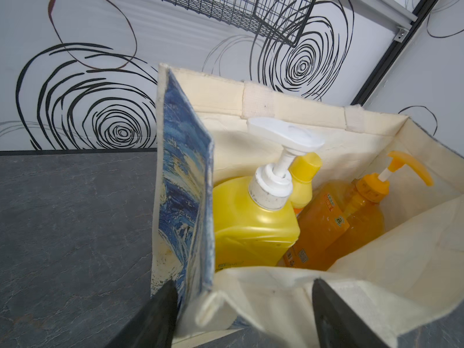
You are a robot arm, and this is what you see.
Quick sanity check: is the orange bottle @ (342, 218) closer than 17 cm to the end effector tips?
(A) Yes (B) No
(B) No

How far forward of the tool tip is the small yellow dish soap bottle @ (256, 231), along the tool axis?
(A) 6.4 cm (B) 21.4 cm (C) 11.7 cm (D) 3.5 cm
(A) 6.4 cm

Tell me the sideways distance I'd have to cover to line up with the small yellow dish soap bottle @ (256, 231). Give it in cm.
1.0 cm right

